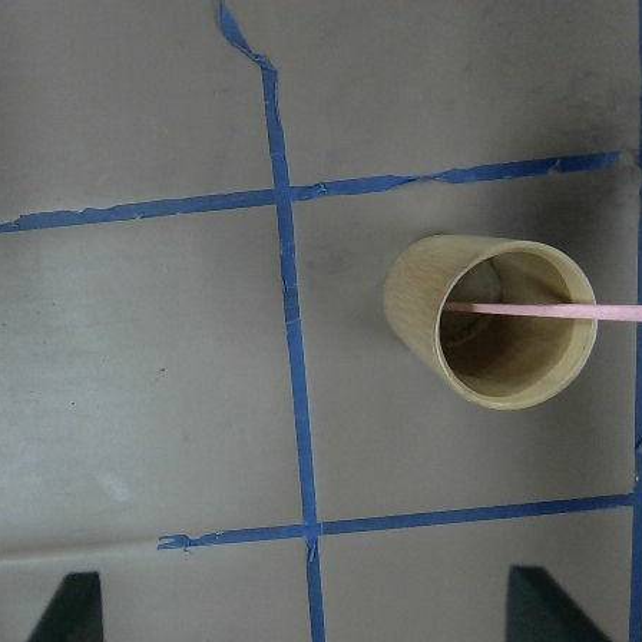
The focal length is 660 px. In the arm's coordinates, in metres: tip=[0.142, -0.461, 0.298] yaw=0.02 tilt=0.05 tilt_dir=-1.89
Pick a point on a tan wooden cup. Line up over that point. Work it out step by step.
Tan wooden cup: pixel (503, 361)
Where the gripper would land: (277, 366)
Offset right in the picture: about 0.130 m
Offset up in the picture: about 0.013 m
Picture right, in the arm's axes = (cos(yaw), sin(yaw)) = (cos(0.02), sin(0.02)) = (1.000, 0.020)
Picture up, in the arm's axes = (-sin(yaw), cos(yaw)) = (-0.020, 1.000)
Move = offset right * picture right + offset up * picture up = 0.130 * (1.000, 0.020) + 0.013 * (-0.020, 1.000) = (0.130, 0.016) m
Target = tip + move = (0.142, -0.461) + (0.130, 0.016) = (0.272, -0.445) m
Length of the move = sqrt(0.130^2 + 0.016^2) = 0.131 m
Already lined up (within 0.02 m)? 0.131 >= 0.02, so no
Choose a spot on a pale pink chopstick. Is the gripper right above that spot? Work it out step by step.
Pale pink chopstick: pixel (578, 311)
Where the gripper would land: (277, 366)
Offset right in the picture: about 0.145 m
Offset up in the picture: about 0.048 m
Picture right, in the arm's axes = (cos(yaw), sin(yaw)) = (cos(0.02), sin(0.02)) = (1.000, 0.020)
Picture up, in the arm's axes = (-sin(yaw), cos(yaw)) = (-0.020, 1.000)
Move = offset right * picture right + offset up * picture up = 0.145 * (1.000, 0.020) + 0.048 * (-0.020, 1.000) = (0.144, 0.051) m
Target = tip + move = (0.142, -0.461) + (0.144, 0.051) = (0.286, -0.410) m
Length of the move = sqrt(0.144^2 + 0.051^2) = 0.153 m
Lined up (within 0.02 m)? 0.153 >= 0.02, so no
